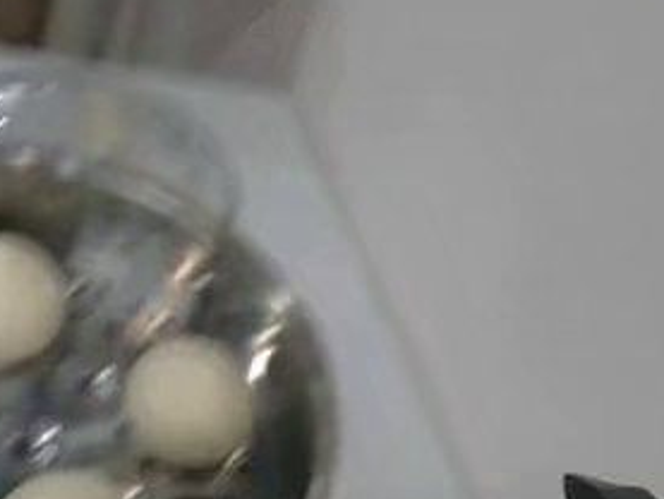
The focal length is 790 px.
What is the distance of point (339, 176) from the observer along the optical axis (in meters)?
0.907

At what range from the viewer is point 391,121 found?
2.688 feet

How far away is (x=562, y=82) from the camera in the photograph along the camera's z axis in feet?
2.012

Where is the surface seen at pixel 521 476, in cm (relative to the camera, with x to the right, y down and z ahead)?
(15.5, 18.5, 62.7)

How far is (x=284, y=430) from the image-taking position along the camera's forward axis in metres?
0.432

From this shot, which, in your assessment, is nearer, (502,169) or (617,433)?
(617,433)

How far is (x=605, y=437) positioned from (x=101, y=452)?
1.145ft

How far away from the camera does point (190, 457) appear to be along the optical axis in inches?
16.68

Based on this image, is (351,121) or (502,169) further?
(351,121)

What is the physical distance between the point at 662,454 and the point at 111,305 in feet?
1.220

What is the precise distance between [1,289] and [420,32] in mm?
502

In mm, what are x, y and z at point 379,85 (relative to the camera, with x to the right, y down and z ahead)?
(51, -170, 841)

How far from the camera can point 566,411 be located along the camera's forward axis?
58.9 cm

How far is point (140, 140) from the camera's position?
841 mm

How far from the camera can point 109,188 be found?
1.557ft

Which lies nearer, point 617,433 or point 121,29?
point 617,433

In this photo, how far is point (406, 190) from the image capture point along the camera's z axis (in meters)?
0.792

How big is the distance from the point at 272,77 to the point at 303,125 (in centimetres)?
12.0

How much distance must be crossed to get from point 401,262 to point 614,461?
310 millimetres

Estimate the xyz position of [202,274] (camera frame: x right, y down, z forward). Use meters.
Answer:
(-0.079, 0.016, 0.490)

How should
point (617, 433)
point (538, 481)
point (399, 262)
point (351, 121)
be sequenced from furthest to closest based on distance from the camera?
point (351, 121), point (399, 262), point (538, 481), point (617, 433)

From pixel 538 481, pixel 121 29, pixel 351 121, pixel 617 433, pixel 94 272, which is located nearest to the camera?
pixel 94 272

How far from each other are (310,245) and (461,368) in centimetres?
21.9
